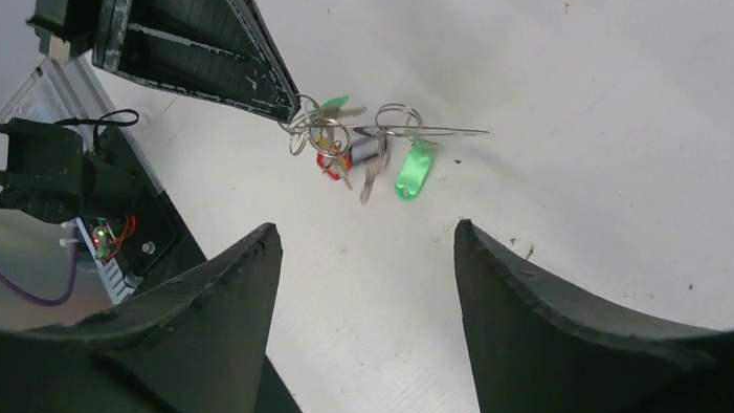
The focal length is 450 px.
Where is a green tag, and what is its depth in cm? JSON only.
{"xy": [420, 157], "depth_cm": 38.9}
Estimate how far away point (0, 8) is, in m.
0.591
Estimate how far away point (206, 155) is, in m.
0.499
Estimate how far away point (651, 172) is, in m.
0.329
